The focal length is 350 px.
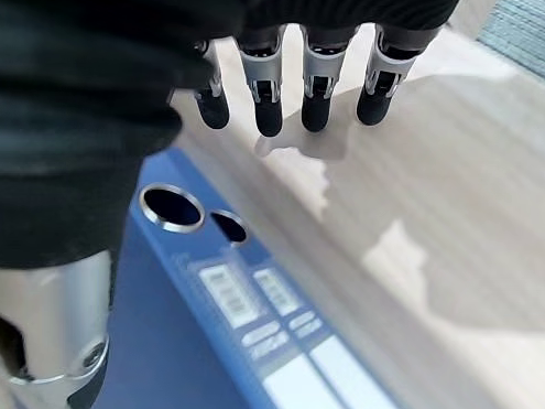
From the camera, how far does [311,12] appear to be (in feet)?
0.267

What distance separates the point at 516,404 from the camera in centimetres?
11.0

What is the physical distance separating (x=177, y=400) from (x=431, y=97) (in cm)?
18.5

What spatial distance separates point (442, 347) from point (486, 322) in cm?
2.9

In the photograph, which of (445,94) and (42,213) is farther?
(445,94)

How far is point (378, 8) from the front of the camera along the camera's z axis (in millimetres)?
81

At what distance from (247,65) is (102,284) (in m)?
0.128

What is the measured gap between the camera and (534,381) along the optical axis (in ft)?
0.369

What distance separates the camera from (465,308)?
13.7cm

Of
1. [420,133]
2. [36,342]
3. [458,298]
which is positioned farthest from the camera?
[420,133]

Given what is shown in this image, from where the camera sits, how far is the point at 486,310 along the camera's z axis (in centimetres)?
14.2

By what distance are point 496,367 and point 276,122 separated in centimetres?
13.2

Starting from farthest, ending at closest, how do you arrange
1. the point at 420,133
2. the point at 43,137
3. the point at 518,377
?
the point at 420,133 > the point at 518,377 > the point at 43,137

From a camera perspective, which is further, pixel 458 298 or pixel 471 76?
pixel 471 76

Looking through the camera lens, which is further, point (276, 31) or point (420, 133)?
point (420, 133)

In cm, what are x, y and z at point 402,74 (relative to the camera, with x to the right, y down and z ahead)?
(5.3, -5.3, 14.5)

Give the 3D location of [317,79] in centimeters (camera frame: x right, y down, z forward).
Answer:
(2.0, -5.5, 15.5)

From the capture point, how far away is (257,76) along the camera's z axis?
15.8 cm

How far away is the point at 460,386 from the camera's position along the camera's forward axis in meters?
0.114

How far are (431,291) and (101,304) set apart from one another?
0.383ft

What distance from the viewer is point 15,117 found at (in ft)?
0.126

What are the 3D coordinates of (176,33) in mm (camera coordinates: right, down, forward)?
(-12, -22, 43)

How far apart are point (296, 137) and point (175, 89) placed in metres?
0.143
